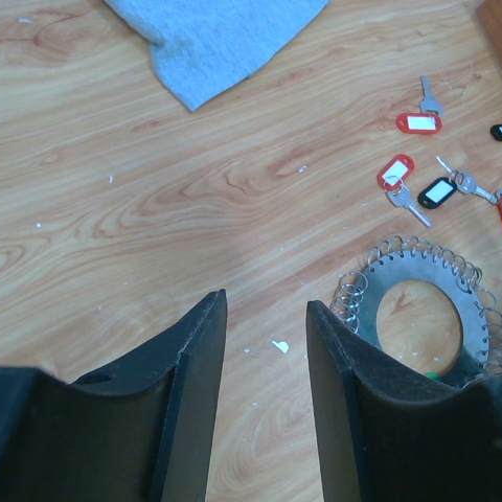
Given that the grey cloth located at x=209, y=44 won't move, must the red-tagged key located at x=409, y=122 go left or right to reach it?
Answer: left
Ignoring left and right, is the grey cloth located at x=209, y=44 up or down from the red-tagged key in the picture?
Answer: up
